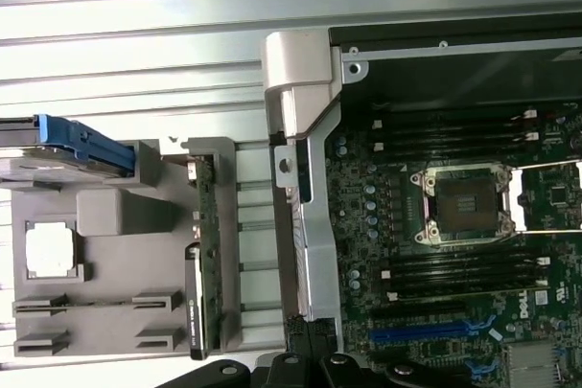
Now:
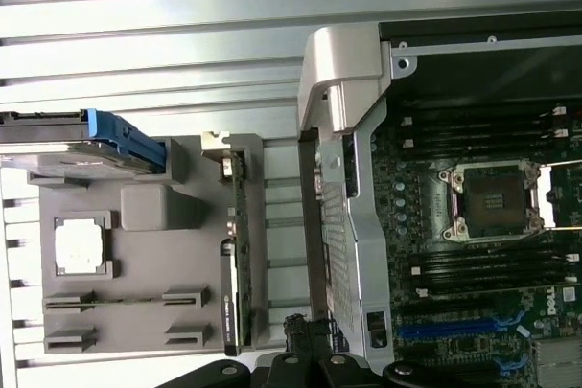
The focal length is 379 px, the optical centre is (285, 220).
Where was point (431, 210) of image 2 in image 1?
[403, 213]
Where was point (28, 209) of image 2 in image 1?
[1, 212]
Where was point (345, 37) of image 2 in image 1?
[295, 42]
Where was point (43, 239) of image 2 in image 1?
[15, 243]
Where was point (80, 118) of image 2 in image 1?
[33, 123]
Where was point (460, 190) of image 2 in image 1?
[432, 193]
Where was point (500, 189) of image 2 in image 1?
[472, 192]
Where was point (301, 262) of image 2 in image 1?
[273, 266]
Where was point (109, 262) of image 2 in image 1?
[81, 266]
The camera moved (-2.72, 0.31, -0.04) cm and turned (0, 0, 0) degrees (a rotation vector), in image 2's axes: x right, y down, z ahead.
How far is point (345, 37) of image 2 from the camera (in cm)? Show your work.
In image 1: (295, 42)
Lens distortion: small
Without the rotation = (295, 42) rotated by (0, 0, 0) degrees = (295, 42)
Disparity in x = 295 - 345 = -50 px
Pixels from centre = 295 - 285 = 10 px
Depth = (focal length * move right - pixels from centre * move ahead) / disparity = (379 * (-2.72) - 10 * (-0.04)) / (-50) = (-1030.88 - (-0.4)) / (-50) = -1030.48 / (-50) = 20.6 cm
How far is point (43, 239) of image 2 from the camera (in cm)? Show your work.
In image 1: (15, 243)
Lens distortion: small
Without the rotation = (15, 243) rotated by (0, 0, 0) degrees = (15, 243)
Disparity in x = 15 - 43 = -28 px
Pixels from centre = 15 - 285 = -270 px
Depth = (focal length * move right - pixels from centre * move ahead) / disparity = (379 * (-2.72) - (-270) * (-0.04)) / (-28) = (-1030.88 - 10.8) / (-28) = -1041.68 / (-28) = 37.2 cm
